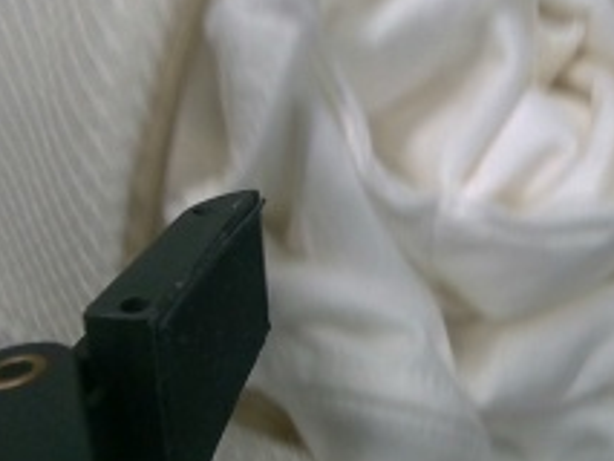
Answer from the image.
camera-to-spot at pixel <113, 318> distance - 6.7 cm
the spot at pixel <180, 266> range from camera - 7.7 cm
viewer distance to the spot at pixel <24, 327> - 15.5 cm
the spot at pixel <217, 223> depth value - 8.8 cm
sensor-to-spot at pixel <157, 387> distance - 7.0 cm
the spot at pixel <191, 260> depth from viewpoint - 7.9 cm
